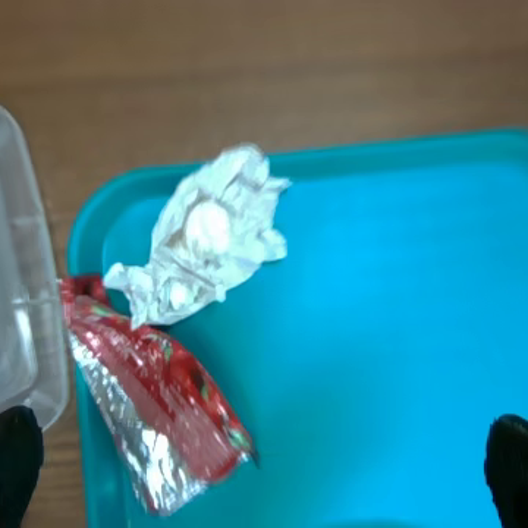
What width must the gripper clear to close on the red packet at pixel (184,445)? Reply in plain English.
The width of the red packet at pixel (184,445) is 52 millimetres.

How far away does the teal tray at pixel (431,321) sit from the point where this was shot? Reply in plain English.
Judging by eye, the teal tray at pixel (431,321) is 281 millimetres from the camera.

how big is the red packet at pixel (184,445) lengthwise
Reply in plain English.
The overall length of the red packet at pixel (184,445) works out to 127 millimetres.

